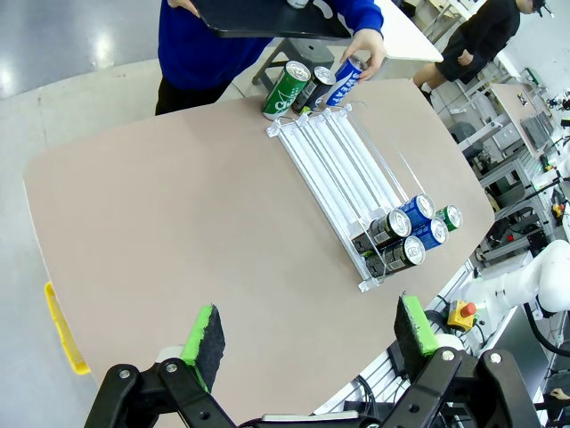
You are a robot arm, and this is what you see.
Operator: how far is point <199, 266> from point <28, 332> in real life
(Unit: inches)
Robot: 41.4 inches
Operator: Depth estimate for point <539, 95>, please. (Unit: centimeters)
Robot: 258.8 centimeters
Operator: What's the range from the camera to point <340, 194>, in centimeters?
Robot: 66.4 centimeters
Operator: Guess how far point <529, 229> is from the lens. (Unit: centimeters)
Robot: 214.2 centimeters
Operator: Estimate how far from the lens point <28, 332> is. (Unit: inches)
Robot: 36.5 inches
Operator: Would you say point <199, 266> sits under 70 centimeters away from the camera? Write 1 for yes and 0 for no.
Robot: 1
